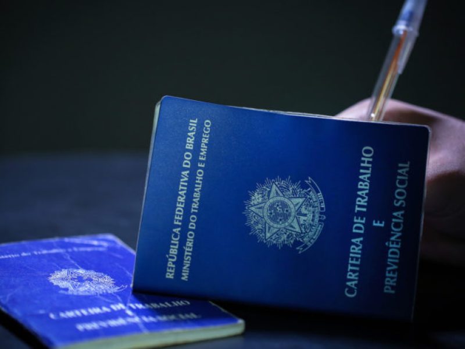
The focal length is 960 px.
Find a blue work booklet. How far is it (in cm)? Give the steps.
Location: (282, 208)
Opposite edges: (145, 194), (419, 224)
Size in the image = √((419 − 145)² + (224 − 194)²) = 276 px
True size ≈ 13.2 cm
Depth = focal length × true size / size in the image = 960 × 13.2 / 276 = 45.9 cm
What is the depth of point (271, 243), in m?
0.460
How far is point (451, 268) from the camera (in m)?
0.543
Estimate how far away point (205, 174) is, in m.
0.460
